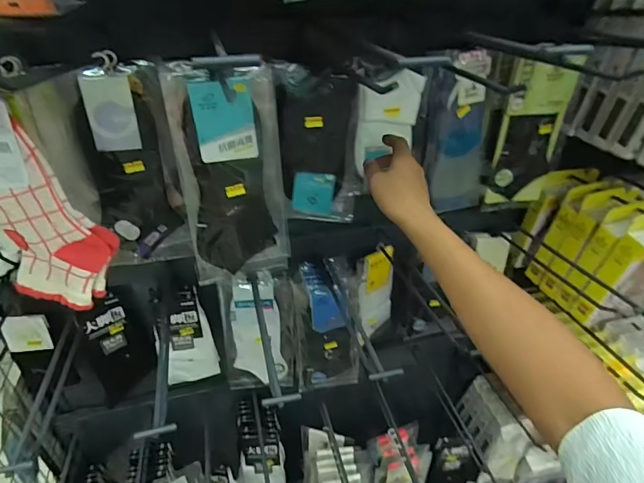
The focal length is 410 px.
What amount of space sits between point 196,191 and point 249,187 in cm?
6.4

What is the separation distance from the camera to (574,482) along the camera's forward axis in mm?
277

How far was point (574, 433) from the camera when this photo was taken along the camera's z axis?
0.29 meters

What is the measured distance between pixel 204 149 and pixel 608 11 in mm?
603

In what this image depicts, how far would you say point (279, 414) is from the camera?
98.1 centimetres

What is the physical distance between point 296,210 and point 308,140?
0.10 metres

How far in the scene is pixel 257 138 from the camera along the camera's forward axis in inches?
18.74

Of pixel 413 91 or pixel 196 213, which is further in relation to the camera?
pixel 413 91

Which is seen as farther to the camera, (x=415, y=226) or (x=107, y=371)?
(x=107, y=371)

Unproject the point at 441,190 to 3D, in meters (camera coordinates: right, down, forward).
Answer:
(0.195, -0.084, 0.665)

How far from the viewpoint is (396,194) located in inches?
18.19

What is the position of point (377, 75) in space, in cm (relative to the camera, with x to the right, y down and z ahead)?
(7.8, -23.2, 57.0)

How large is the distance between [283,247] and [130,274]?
0.33 metres

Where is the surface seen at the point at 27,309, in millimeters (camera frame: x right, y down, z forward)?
(-453, 105, 628)

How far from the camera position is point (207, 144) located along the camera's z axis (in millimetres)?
462

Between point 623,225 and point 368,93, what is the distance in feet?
1.47

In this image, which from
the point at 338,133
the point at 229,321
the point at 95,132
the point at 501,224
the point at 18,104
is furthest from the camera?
the point at 501,224

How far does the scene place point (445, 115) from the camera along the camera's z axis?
607 mm

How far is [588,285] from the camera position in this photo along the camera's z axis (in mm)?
672

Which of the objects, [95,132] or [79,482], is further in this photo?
[79,482]

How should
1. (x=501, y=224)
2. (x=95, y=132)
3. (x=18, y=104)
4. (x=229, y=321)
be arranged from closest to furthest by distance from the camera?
(x=18, y=104) → (x=95, y=132) → (x=229, y=321) → (x=501, y=224)

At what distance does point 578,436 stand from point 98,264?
1.518 ft

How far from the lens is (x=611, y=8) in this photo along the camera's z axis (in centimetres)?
58.2
